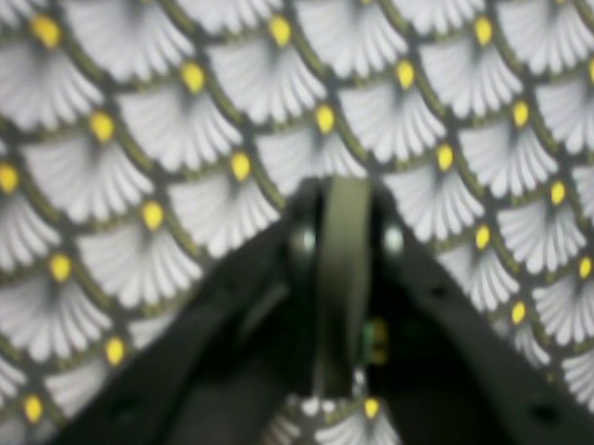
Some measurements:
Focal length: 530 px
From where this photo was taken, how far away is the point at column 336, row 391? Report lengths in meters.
Roughly 0.102 meters.
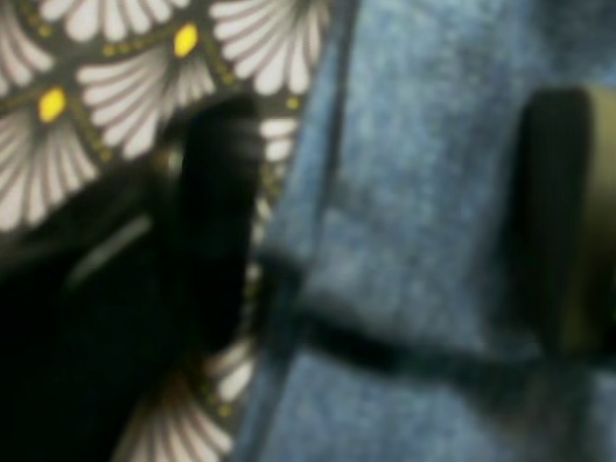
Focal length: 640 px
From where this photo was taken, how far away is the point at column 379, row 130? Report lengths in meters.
Roughly 0.098 meters.
